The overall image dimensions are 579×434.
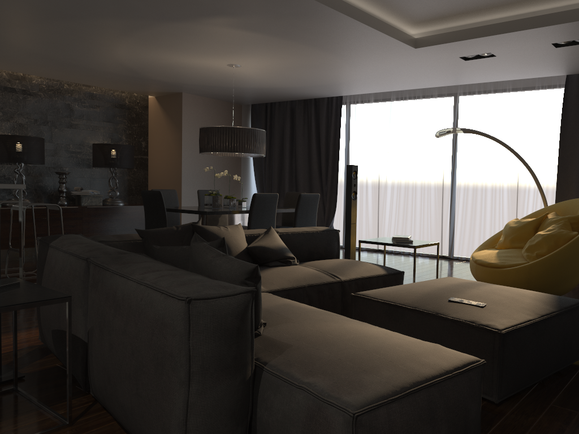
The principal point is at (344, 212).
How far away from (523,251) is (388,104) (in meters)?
4.06

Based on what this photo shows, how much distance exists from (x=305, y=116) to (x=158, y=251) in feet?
21.2

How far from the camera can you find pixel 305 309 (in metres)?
2.55

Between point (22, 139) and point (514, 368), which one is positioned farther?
point (22, 139)

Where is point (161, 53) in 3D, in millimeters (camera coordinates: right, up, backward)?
(-2050, 1783, -5585)

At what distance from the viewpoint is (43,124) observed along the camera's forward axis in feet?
23.7

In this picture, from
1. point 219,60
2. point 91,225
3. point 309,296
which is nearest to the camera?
point 309,296

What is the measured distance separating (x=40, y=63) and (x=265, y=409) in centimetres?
622

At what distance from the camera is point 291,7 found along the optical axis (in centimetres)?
404

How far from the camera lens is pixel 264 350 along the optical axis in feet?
6.41

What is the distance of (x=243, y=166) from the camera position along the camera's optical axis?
30.1 ft

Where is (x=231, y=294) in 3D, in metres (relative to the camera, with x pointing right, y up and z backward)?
(-0.39, -0.28, -1.71)

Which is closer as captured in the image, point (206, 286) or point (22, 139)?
point (206, 286)

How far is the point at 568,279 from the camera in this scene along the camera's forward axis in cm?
435

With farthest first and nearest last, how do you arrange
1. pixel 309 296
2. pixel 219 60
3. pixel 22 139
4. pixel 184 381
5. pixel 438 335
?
1. pixel 22 139
2. pixel 219 60
3. pixel 309 296
4. pixel 438 335
5. pixel 184 381

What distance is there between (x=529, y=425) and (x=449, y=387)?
0.71 metres

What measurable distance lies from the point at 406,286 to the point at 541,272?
1672 millimetres

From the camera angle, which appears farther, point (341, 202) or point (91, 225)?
point (341, 202)

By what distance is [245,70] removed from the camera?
6.31m

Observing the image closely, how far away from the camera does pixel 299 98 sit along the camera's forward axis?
825 cm

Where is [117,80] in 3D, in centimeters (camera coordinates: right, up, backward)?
(-325, 189, -714)

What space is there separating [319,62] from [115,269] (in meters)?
4.23

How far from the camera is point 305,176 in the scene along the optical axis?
8710 millimetres
